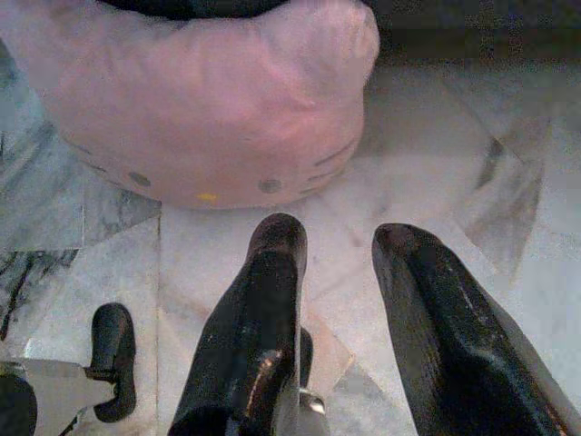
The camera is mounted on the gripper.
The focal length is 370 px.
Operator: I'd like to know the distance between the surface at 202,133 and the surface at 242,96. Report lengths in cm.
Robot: 7.0
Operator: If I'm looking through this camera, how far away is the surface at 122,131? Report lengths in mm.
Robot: 427
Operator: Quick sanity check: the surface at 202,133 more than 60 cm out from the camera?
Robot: No.
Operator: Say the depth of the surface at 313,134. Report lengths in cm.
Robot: 42.6
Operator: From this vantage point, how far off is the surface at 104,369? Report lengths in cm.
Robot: 57.7
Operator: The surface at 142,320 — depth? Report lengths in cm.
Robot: 63.9
